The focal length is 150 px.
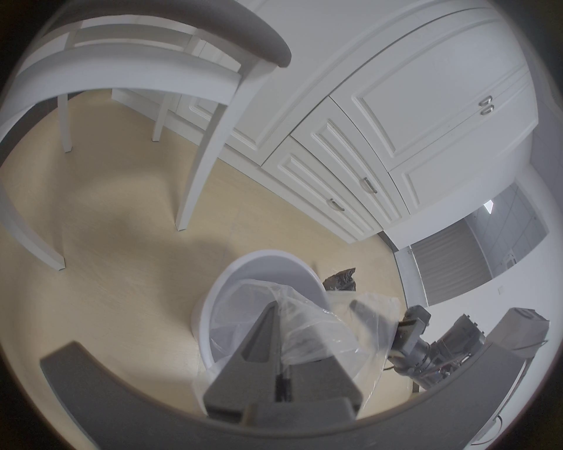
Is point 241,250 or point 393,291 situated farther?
point 393,291

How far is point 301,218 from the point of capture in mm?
770

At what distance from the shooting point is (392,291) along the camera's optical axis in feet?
4.388

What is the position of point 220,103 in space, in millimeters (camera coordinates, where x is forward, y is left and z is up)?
(137, 69, 139)

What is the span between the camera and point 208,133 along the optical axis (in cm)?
17.6

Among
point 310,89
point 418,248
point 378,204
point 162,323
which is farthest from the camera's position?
point 418,248

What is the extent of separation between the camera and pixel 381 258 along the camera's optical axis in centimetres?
149.2

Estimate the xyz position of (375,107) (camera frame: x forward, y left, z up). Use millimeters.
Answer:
(363, -303, 382)

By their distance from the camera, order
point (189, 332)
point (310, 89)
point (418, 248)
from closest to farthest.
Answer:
point (189, 332) → point (310, 89) → point (418, 248)

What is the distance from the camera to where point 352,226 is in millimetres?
847

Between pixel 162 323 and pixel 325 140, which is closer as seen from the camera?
pixel 162 323

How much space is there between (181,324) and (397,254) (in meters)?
3.060

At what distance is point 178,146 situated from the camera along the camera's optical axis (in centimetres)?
46.9

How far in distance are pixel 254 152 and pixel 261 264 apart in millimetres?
466

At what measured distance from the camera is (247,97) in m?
0.143

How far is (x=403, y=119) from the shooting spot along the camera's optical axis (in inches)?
14.37

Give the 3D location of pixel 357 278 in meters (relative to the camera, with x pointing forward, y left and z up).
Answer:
(0.890, -0.489, -0.340)

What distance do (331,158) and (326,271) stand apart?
0.510m

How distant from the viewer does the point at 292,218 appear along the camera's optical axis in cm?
72.3

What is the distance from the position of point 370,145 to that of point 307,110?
0.262m

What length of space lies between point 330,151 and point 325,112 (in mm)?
142

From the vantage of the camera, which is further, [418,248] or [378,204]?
[418,248]

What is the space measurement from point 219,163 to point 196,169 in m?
0.407
